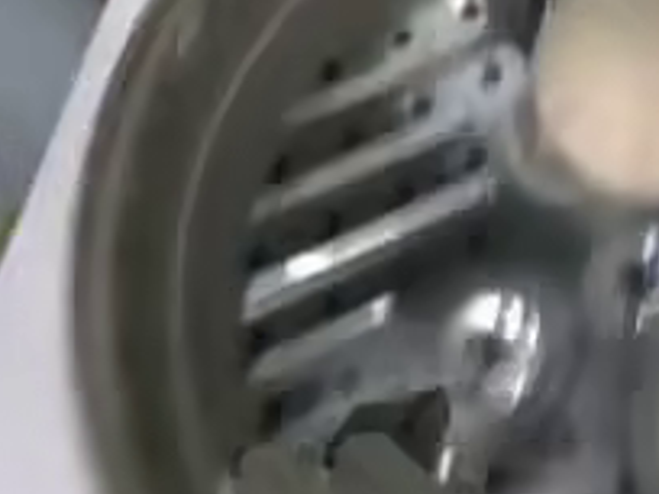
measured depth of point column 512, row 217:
338 mm.
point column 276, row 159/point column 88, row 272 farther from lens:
Point column 276, row 159.
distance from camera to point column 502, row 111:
343 mm.
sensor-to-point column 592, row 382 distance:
330 mm.
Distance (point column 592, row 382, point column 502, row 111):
92 mm.
